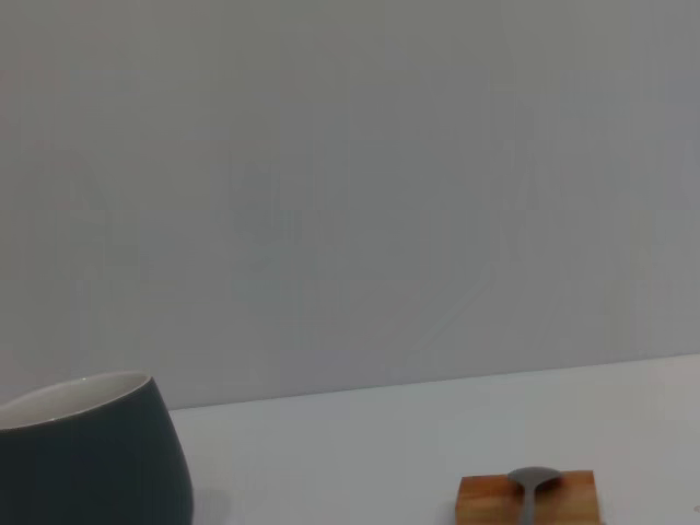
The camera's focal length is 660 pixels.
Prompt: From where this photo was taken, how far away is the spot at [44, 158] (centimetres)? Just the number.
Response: 54.4

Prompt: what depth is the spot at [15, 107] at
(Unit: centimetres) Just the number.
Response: 53.7

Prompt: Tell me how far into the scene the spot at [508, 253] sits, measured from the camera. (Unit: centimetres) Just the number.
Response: 52.0

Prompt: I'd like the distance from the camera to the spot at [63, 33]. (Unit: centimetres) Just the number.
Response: 51.5

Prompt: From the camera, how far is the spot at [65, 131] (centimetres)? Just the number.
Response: 53.6

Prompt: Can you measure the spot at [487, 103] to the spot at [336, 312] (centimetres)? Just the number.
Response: 20.3

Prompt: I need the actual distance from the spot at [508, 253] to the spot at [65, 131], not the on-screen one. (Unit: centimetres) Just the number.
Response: 36.6

